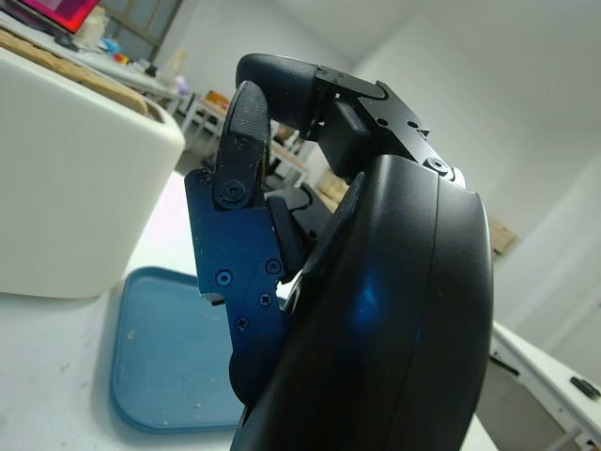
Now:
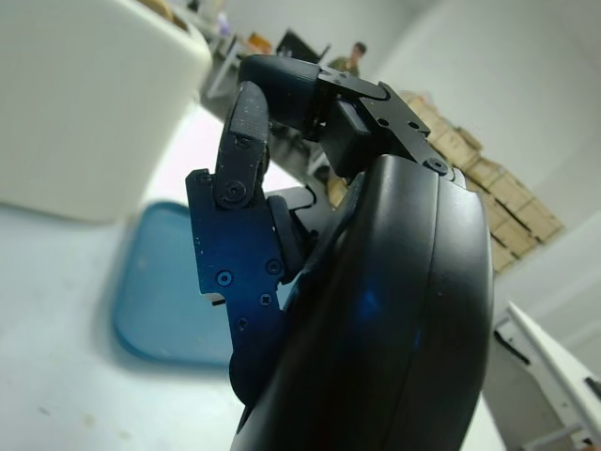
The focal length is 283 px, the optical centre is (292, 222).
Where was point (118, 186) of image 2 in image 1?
[104, 259]
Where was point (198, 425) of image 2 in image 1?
out of view
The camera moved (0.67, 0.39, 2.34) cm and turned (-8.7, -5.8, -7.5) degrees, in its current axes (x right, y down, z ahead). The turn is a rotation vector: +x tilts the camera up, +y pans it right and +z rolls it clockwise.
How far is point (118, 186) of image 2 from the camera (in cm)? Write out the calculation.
Same point in image 1: (104, 259)
Lens distortion: small
Without the rotation = (104, 259) rotated by (8.7, 5.8, 7.5) degrees = (143, 193)
Disparity in x = 143 - 118 = 25 px
Pixels from centre = 143 - 292 = -149 px
Depth = (focal length · move right - pixels from centre · move ahead) / disparity = (283 · 0.67 - (-149) · 2.34) / 25 = (189.61 - (-348.66)) / 25 = 538.27 / 25 = 21.5 cm
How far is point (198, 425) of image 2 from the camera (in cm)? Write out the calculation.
Same point in image 1: out of view, so can't triangulate
Depth by eye ≈ 18.1 cm
